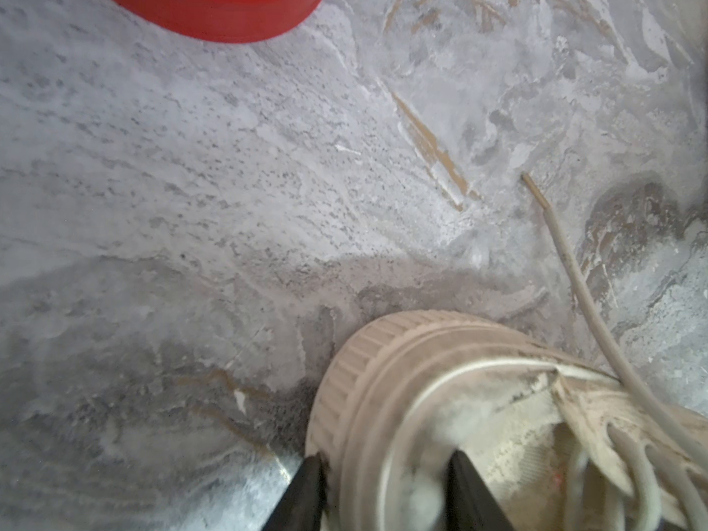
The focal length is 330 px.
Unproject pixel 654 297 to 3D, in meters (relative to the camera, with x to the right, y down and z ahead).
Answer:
(0.182, 0.018, 0.185)

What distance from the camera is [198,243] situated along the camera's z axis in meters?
0.11

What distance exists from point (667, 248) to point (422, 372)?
0.683 ft

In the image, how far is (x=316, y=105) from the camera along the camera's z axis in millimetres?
120

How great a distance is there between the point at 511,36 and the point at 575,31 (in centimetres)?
4.6

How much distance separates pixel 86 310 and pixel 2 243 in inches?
0.92

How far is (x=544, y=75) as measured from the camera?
15.8 centimetres

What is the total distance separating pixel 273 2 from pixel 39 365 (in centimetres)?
11.2

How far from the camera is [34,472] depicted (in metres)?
0.09

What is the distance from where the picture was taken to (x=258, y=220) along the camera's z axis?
113 mm

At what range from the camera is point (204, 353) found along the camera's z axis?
10.7cm

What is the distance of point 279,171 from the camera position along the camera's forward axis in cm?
11.5

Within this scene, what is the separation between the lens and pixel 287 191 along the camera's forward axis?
0.381 ft

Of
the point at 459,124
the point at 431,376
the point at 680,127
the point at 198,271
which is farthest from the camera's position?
the point at 680,127

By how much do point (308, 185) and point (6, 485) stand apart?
0.11 meters

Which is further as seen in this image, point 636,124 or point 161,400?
point 636,124

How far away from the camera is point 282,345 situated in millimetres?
114

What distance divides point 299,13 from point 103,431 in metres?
0.13

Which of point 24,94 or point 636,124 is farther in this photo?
point 636,124

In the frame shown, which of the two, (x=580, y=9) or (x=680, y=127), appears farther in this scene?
(x=680, y=127)

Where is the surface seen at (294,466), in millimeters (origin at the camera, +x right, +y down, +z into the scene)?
(-20, 64, 114)

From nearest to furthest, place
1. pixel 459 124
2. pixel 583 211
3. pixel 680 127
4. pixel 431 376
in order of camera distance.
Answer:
pixel 431 376
pixel 459 124
pixel 583 211
pixel 680 127

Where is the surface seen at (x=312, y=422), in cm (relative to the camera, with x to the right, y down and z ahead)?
(-1.3, 4.6, 10.5)
